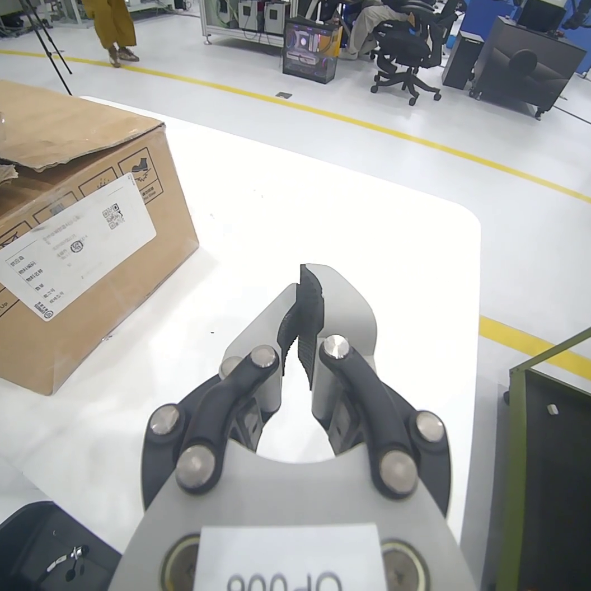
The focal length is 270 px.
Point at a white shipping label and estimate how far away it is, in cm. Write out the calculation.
Position in the image: (69, 252)
Opposite edges: (12, 293), (146, 206)
Size in the image = sqrt((146 - 12)**2 + (293 - 206)**2) = 160 px
Actual size ~ 12.7 cm
Depth = focal length * actual size / size in the image = 270 * 12.7 / 160 = 21.4 cm
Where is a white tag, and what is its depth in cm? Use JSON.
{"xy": [289, 554], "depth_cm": 4.4}
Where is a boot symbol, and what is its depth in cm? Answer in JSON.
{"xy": [140, 167], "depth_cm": 24.4}
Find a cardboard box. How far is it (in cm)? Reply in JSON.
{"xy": [171, 224], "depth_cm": 30.8}
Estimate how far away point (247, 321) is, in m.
0.314
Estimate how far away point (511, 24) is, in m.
2.186
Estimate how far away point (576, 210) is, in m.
1.670
